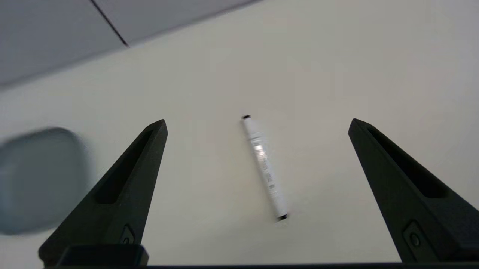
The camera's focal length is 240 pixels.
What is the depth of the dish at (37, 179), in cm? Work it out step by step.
Real size ≈ 14.3 cm
Edge pixels: (46, 128), (46, 230)
Size in the image = 230 - 128 = 102 px
Depth = focal length · real size / size in the image = 240 · 14.3 / 102 = 33.6 cm
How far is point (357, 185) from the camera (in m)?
0.34
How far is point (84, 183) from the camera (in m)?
0.34
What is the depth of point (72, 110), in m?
0.38
